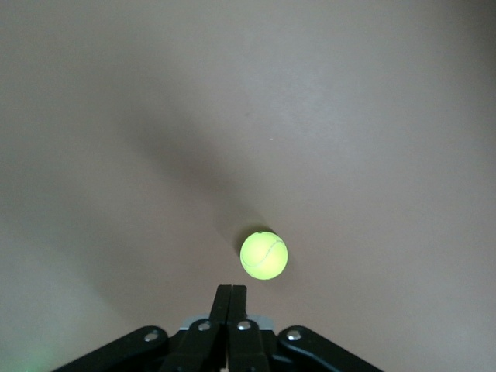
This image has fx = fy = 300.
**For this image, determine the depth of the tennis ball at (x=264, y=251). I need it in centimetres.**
40

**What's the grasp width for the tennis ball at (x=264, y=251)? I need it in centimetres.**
7

